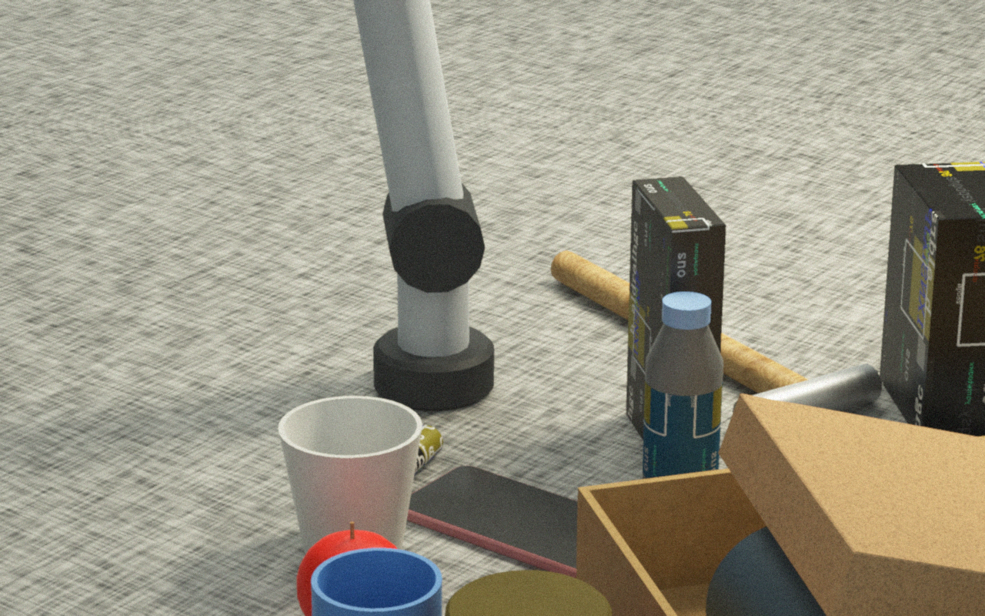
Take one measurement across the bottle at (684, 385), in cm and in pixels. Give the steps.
Actual size ≈ 4.8 cm
Endpoints: (645, 384), (721, 387)
Size in the image = √((721 − 645)² + (387 − 384)²) = 76 px
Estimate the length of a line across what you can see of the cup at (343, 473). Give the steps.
Actual size ≈ 7.5 cm
Endpoints: (288, 476), (414, 470)
Size in the image = √((414 − 288)² + (476 − 470)²) = 126 px
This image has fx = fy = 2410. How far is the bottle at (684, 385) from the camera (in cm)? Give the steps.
Depth = focal length × actual size / size in the image = 2410 × 4.8 / 76 = 152.2 cm
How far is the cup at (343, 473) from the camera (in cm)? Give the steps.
Depth = focal length × actual size / size in the image = 2410 × 7.5 / 126 = 143.5 cm
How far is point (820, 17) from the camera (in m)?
2.59
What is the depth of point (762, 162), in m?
2.15
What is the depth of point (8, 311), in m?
1.82
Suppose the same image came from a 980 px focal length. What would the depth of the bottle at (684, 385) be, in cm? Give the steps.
Depth = focal length × actual size / size in the image = 980 × 4.8 / 76 = 61.9 cm
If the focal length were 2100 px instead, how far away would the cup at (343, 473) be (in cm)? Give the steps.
Depth = focal length × actual size / size in the image = 2100 × 7.5 / 126 = 125.0 cm
